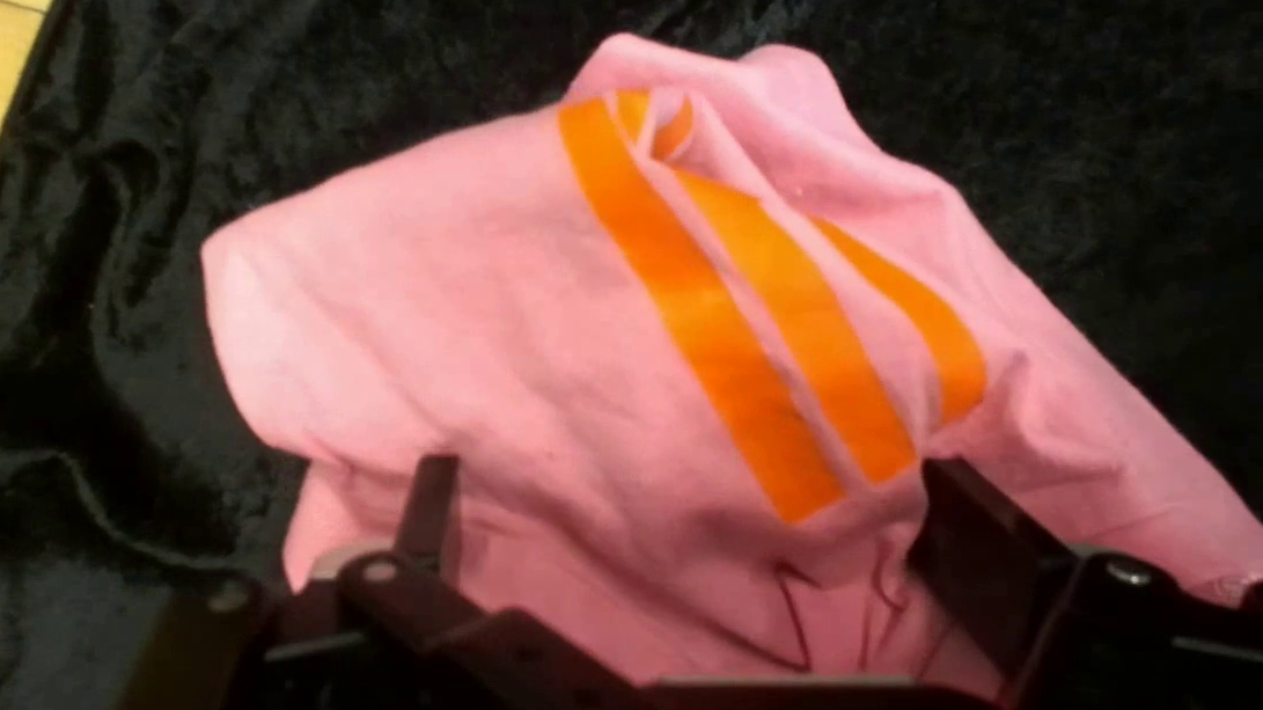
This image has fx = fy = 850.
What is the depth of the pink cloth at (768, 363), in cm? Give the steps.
Physical size ≈ 17.1 cm
Opposite edges: (216, 343), (1120, 376)
Size in the image = sqrt((1120 - 216)^2 + (376 - 343)^2) = 905 px
Depth = focal length * physical size / size in the image = 850 * 17.1 / 905 = 16.1 cm
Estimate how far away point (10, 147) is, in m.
0.22
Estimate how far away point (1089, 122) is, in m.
0.18
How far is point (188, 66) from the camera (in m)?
0.21
